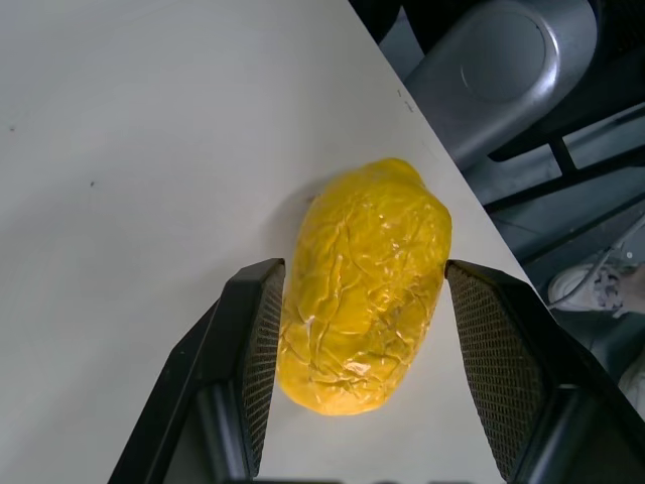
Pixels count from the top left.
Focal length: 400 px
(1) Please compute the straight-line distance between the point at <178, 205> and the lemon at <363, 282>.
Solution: 7.1 cm
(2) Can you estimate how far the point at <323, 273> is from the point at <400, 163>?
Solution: 3.9 cm
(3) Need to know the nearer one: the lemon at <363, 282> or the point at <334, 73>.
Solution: The lemon at <363, 282>
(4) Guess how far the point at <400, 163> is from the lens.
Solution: 11.4 cm
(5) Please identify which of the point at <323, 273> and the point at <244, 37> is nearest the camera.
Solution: The point at <323, 273>
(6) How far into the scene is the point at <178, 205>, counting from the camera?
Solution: 13.4 cm
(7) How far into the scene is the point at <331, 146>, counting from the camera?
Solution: 13.7 cm
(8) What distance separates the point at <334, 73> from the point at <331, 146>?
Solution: 2.7 cm
